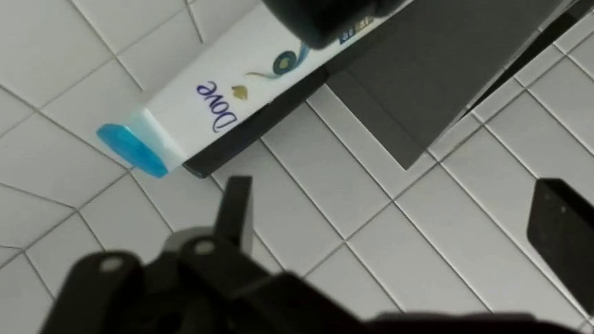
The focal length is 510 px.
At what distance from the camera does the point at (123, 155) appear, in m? 0.286
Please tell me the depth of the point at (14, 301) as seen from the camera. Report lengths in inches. 23.7
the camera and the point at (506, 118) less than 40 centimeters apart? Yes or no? no
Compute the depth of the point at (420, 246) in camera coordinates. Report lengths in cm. 61.5
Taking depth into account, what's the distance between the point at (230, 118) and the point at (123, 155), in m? 0.064
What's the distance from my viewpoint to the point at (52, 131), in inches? 17.8
